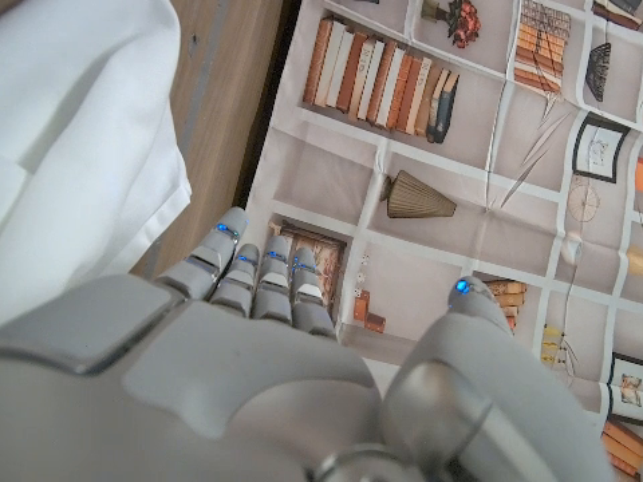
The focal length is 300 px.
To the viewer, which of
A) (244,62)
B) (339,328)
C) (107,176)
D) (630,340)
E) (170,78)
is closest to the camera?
(107,176)

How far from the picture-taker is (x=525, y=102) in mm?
532

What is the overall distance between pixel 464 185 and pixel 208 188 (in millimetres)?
414

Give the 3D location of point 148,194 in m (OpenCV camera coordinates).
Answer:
(-0.114, -0.028, 0.201)

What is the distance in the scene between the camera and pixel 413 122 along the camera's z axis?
1.669ft

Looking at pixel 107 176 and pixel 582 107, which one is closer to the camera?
pixel 107 176

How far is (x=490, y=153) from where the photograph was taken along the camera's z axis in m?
0.52

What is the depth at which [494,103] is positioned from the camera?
52.7 centimetres

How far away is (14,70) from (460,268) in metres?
0.54

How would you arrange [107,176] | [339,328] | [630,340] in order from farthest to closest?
1. [630,340]
2. [339,328]
3. [107,176]

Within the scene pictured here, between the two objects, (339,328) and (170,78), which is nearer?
(170,78)

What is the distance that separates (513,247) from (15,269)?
608mm

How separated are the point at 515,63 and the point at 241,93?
19.65 inches

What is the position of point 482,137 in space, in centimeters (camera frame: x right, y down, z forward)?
(28.8, -17.0, 52.2)

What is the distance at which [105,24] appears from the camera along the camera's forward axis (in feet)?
0.42

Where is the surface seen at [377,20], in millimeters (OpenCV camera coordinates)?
(95, -344, 508)

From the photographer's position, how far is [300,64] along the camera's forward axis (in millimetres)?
487

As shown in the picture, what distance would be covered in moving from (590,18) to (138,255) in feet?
2.81

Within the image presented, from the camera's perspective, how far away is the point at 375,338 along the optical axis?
0.48 m

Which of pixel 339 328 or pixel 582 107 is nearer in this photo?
pixel 339 328

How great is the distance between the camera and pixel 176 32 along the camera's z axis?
152 mm

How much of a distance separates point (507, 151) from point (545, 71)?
0.17 metres

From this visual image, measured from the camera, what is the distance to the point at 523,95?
1.745 feet
